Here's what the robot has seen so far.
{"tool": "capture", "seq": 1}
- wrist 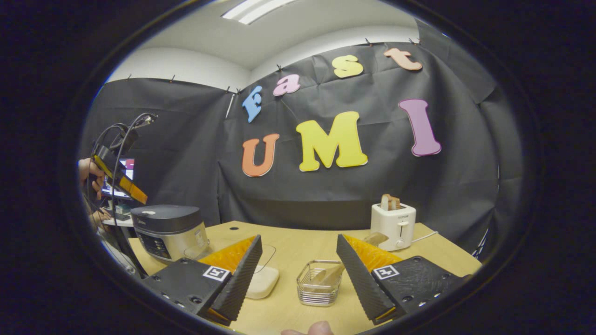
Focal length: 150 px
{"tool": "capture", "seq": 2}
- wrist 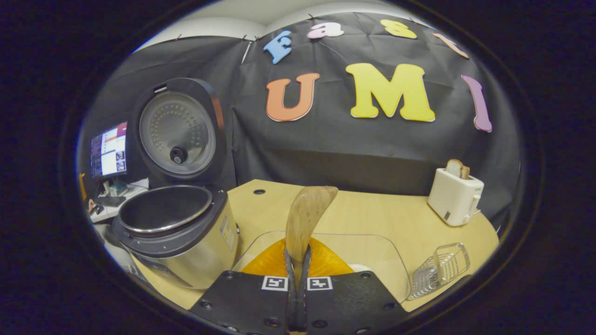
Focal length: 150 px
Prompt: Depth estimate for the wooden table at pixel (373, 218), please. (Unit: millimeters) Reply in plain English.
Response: From where the picture was taken, the wooden table at pixel (373, 218) is about 398 millimeters away.

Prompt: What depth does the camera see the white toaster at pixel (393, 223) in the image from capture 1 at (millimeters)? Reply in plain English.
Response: The camera sees the white toaster at pixel (393, 223) in the image from capture 1 at a depth of 386 millimeters.

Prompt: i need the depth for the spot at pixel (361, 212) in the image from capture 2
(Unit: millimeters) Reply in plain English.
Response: The camera is separated from the spot at pixel (361, 212) in the image from capture 2 by 442 millimeters.

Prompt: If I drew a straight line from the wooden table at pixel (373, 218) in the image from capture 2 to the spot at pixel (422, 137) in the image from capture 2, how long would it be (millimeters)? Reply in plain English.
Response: Going straight from the wooden table at pixel (373, 218) in the image from capture 2 to the spot at pixel (422, 137) in the image from capture 2 covers 405 millimeters.

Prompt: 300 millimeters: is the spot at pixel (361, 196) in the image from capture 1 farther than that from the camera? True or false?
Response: true

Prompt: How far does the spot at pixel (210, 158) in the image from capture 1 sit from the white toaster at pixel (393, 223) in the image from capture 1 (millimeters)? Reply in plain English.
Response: The straight-line distance between the white toaster at pixel (393, 223) in the image from capture 1 and the spot at pixel (210, 158) in the image from capture 1 is 1318 millimeters.

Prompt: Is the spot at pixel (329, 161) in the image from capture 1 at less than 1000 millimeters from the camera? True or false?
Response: true

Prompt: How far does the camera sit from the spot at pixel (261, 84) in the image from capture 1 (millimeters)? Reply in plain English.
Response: By my estimate, the spot at pixel (261, 84) in the image from capture 1 is 1080 millimeters from the camera.

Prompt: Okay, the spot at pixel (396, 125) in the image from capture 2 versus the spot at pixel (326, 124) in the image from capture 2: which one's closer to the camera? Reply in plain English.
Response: In the depth comparison of the spot at pixel (396, 125) in the image from capture 2 and the spot at pixel (326, 124) in the image from capture 2, the closer one is the spot at pixel (396, 125) in the image from capture 2.

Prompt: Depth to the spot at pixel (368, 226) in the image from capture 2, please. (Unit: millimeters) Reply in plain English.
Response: Seen from the camera, the spot at pixel (368, 226) in the image from capture 2 lies at a depth of 365 millimeters.

